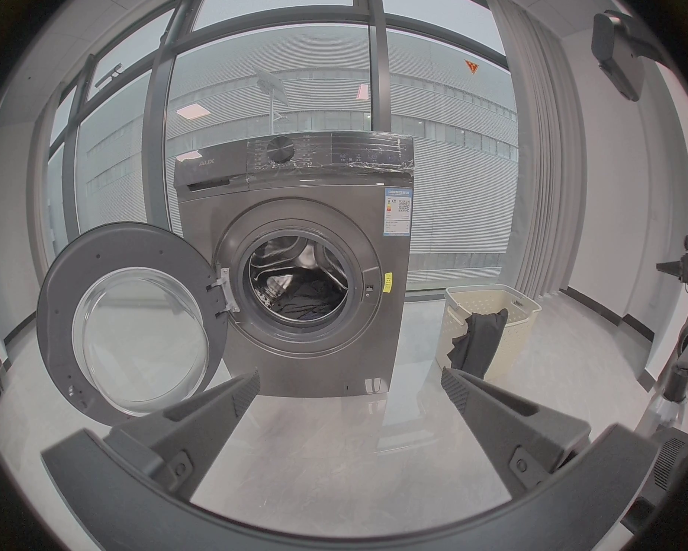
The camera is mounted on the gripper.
<question>Estimate, in the real 3D scene, the distance from the surface at column 268, row 159 to the surface at column 237, row 124. (Unit: centimetres) Answer in a sentence.</question>
<answer>The surface at column 268, row 159 and the surface at column 237, row 124 sit about 97.8 cm from each other.</answer>
<question>Okay, the surface at column 338, row 188 versus the surface at column 433, row 425: which one's closer to the camera? Answer in a sentence.</question>
<answer>Of the surface at column 338, row 188 and the surface at column 433, row 425, nearest the camera position is the surface at column 338, row 188.</answer>
<question>What's farther from the viewpoint: the surface at column 237, row 124 or the surface at column 333, row 191? Answer in a sentence.</question>
<answer>Checking the surface at column 237, row 124 against the surface at column 333, row 191, the farther from the camera turns out to be the surface at column 237, row 124.</answer>
<question>Now find how far the surface at column 172, row 348 is from the surface at column 333, row 191. (Unit: centimetres) Answer in a sentence.</question>
<answer>The 3D distance between the surface at column 333, row 191 and the surface at column 172, row 348 comes to 51.0 cm.</answer>
